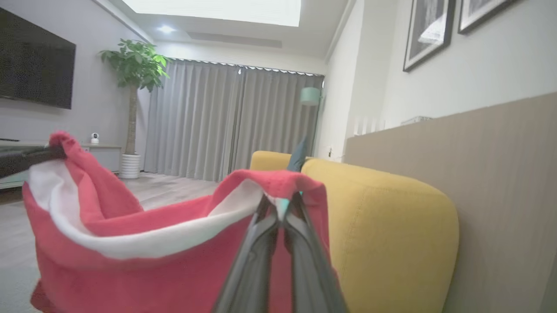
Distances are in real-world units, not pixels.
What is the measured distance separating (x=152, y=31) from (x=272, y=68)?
79.87 inches

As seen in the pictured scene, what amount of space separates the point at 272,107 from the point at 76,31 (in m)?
2.637

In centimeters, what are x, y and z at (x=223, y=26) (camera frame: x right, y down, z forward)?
(-79.8, -212.4, 305.1)

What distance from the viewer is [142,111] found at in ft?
11.802

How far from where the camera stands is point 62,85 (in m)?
2.158

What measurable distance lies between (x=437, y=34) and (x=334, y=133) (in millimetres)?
1195

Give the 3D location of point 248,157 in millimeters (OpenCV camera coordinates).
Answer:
(-540, -296, 3784)

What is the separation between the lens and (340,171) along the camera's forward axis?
2.782 feet

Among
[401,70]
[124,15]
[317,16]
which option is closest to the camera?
[401,70]

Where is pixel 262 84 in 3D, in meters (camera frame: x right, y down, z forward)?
(-0.286, -1.541, 3.671)

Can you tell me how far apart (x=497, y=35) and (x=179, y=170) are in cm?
404.4

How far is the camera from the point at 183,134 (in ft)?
12.355

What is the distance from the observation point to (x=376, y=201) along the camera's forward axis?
526 mm

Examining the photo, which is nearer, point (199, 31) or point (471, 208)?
point (471, 208)

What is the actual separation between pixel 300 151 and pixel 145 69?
264.0cm

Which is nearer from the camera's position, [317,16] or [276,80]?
[317,16]

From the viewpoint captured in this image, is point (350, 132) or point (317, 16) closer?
point (350, 132)

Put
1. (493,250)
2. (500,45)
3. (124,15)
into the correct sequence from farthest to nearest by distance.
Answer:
(124,15)
(500,45)
(493,250)

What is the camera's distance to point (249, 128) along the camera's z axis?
12.274 feet

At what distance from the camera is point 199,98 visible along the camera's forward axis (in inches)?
145.90

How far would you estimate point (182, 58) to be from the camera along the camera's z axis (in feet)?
11.881

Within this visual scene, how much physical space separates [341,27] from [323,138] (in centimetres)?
133.2

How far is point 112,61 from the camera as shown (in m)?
2.777
